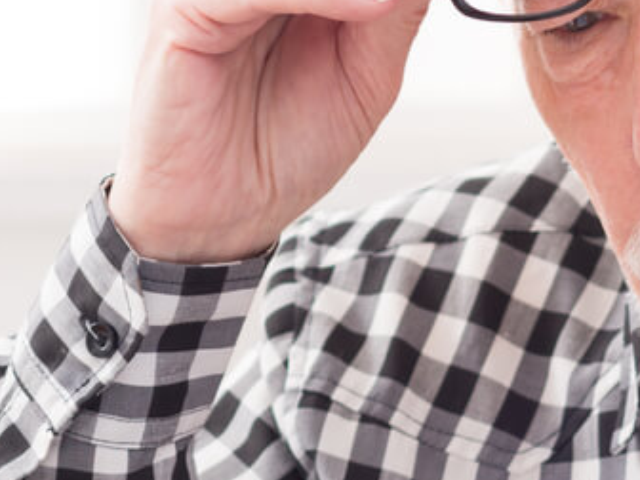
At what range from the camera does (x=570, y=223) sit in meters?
1.51

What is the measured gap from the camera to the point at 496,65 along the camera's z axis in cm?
249

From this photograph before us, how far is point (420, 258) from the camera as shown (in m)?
1.50

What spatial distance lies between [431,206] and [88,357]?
1.23ft

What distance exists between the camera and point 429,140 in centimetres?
237

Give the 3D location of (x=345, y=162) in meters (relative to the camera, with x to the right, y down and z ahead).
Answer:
(0.01, -0.04, 1.31)

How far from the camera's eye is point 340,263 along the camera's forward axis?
1519 millimetres

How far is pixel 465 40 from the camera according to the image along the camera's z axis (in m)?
2.49

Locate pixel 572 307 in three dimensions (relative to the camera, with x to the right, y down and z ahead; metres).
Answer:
(0.15, 0.04, 1.48)

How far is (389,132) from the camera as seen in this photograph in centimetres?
236

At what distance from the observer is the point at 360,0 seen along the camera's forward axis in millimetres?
1182

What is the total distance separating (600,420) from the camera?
1.41 meters

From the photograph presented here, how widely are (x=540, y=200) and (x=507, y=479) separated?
0.19m

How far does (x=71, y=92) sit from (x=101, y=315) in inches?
42.1

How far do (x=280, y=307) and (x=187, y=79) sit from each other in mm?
291

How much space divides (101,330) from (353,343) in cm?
28

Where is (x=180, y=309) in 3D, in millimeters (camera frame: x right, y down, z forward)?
(-69, 34, 1225)
